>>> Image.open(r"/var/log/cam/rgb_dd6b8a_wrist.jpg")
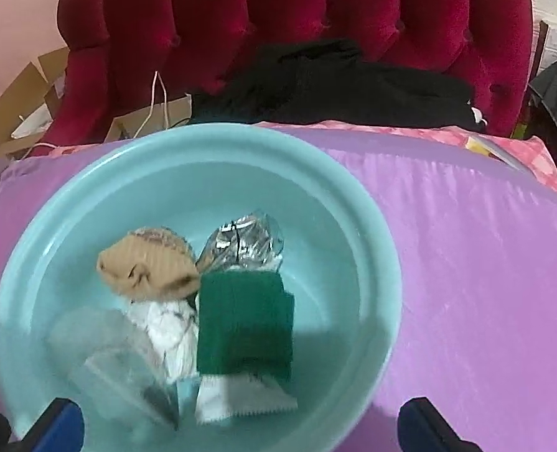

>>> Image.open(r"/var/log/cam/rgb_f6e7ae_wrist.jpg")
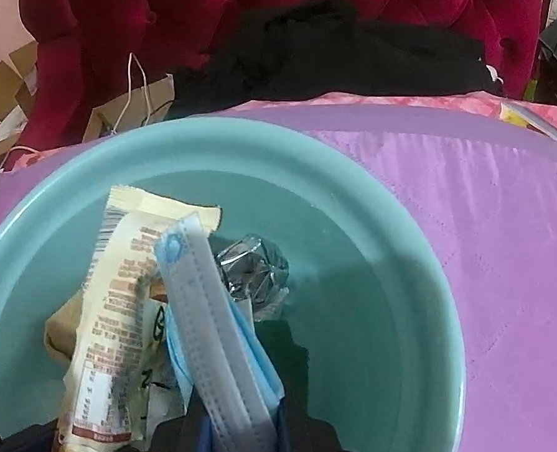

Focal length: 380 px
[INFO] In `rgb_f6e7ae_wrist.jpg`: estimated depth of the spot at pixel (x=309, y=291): 21.6 cm
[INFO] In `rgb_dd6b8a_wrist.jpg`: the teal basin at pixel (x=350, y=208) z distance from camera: 24.3 cm
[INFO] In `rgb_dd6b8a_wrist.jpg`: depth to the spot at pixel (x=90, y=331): 22.4 cm
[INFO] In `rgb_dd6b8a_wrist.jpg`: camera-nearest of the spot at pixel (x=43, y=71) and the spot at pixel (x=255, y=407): The spot at pixel (x=255, y=407)
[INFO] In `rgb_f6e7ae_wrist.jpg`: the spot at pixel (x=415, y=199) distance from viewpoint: 26.5 cm
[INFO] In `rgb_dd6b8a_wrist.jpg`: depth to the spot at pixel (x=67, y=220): 27.4 cm
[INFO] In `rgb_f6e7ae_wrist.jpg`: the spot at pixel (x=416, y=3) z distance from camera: 69.2 cm
